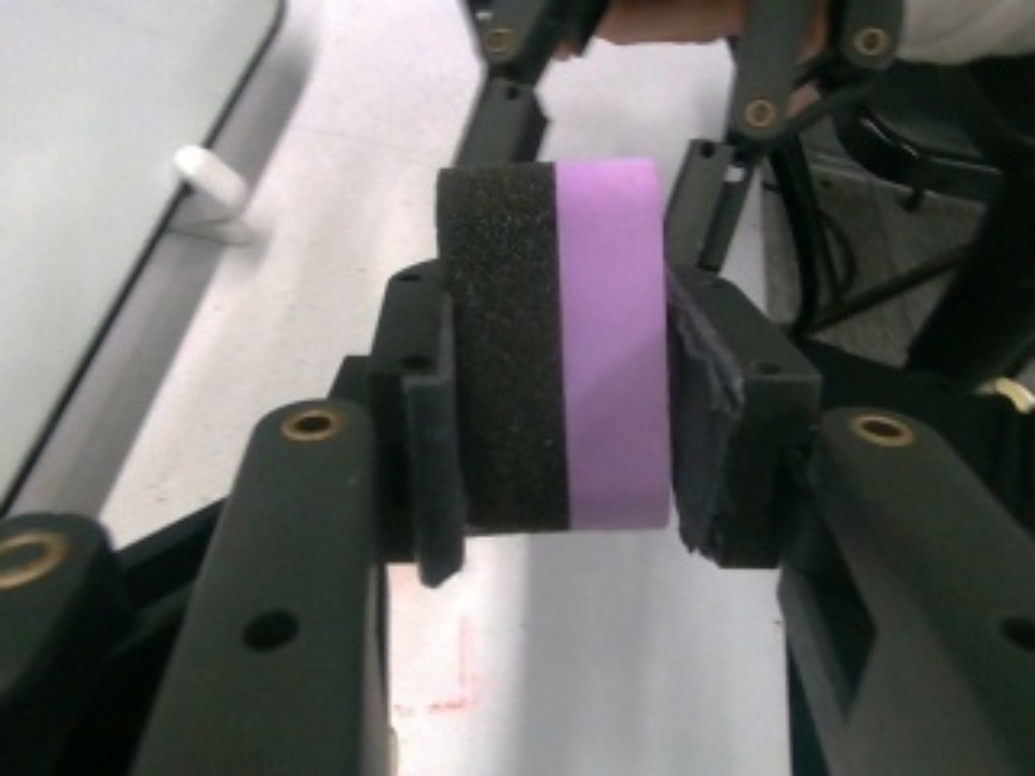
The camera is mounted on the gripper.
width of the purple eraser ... 0.015 m
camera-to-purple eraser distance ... 0.101 m
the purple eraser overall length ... 0.054 m
